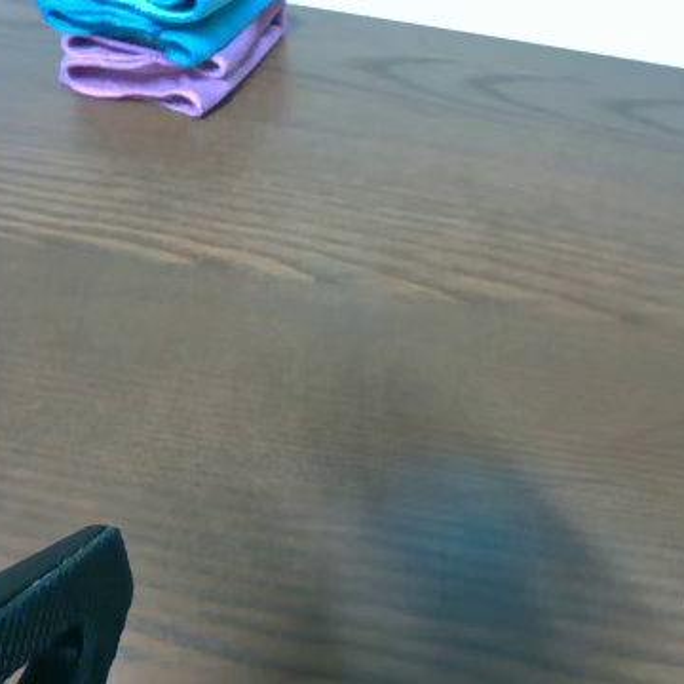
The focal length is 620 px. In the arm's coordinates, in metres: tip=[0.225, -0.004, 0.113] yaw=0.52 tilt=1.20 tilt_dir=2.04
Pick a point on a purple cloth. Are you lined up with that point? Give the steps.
Purple cloth: at (113, 69)
Spot straight below the gripper: below the image
Gap right in the image: about -0.178 m
Gap up in the image: about 0.354 m
Image right, in the arm's axes = (cos(yaw), sin(yaw)) = (cos(0.52), sin(0.52)) = (0.868, 0.497)
Image up, in the arm's axes = (-sin(yaw), cos(yaw)) = (-0.497, 0.868)
Move = gap right * image right + gap up * image up = -0.178 * (0.868, 0.497) + 0.354 * (-0.497, 0.868) = (-0.330, 0.219) m
Target = tip + move = (0.225, -0.004) + (-0.330, 0.219) = (-0.105, 0.215) m
Length of the move = sqrt((-0.330)^2 + 0.219^2) = 0.396 m
Lined up (within 0.02 m)? 0.396 >= 0.02, so no
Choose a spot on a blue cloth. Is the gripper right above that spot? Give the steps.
Blue cloth: at (189, 44)
Spot straight below the gripper: below the image
Gap right in the image: about -0.125 m
Gap up in the image: about 0.347 m
Image right, in the arm's axes = (cos(yaw), sin(yaw)) = (cos(0.52), sin(0.52)) = (0.868, 0.497)
Image up, in the arm's axes = (-sin(yaw), cos(yaw)) = (-0.497, 0.868)
Move = gap right * image right + gap up * image up = -0.125 * (0.868, 0.497) + 0.347 * (-0.497, 0.868) = (-0.281, 0.239) m
Target = tip + move = (0.225, -0.004) + (-0.281, 0.239) = (-0.056, 0.235) m
Length of the move = sqrt((-0.281)^2 + 0.239^2) = 0.369 m
Lined up (within 0.02 m)? 0.369 >= 0.02, so no
